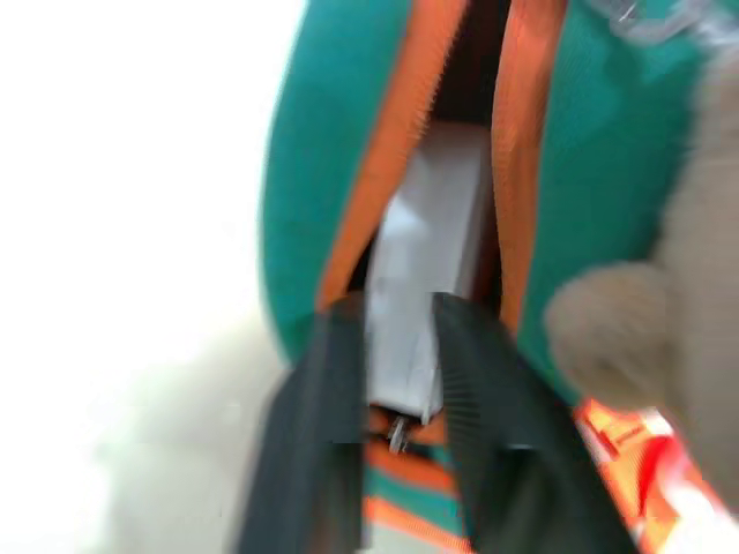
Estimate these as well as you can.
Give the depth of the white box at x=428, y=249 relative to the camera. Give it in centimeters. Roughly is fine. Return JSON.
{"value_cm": 11}
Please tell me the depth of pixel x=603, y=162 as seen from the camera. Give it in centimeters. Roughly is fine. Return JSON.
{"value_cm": 8}
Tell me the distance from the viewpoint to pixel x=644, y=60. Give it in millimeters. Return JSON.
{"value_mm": 76}
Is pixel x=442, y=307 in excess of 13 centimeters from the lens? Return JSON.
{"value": false}
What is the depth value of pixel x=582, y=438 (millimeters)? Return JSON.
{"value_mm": 68}
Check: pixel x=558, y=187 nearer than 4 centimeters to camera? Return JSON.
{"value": false}
